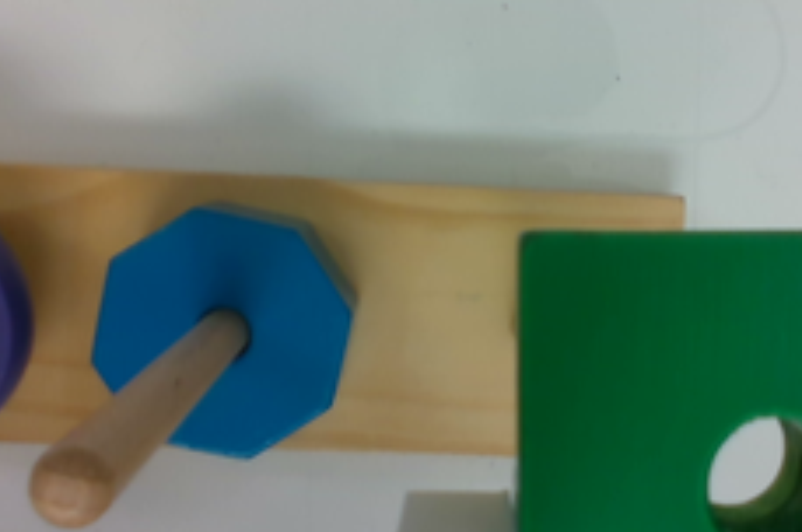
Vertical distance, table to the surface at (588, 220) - 0.8 in
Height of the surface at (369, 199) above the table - 0.8 in
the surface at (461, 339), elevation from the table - 0.9 in
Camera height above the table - 13.9 in
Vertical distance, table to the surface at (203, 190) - 0.7 in
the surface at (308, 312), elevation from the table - 2.0 in
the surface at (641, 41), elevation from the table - 0.0 in
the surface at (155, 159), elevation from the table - 0.0 in
